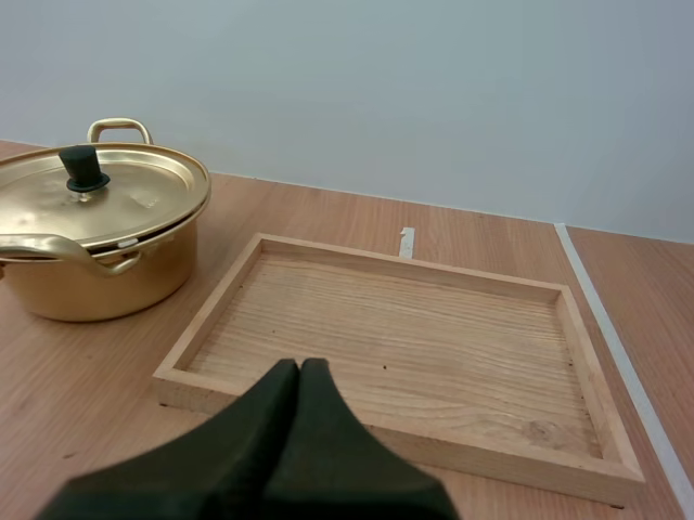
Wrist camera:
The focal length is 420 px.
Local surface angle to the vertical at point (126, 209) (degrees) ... 80 degrees
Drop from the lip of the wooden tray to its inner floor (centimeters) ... 1.6 cm
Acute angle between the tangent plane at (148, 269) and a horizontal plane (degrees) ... 75 degrees
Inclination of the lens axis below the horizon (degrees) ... 35 degrees
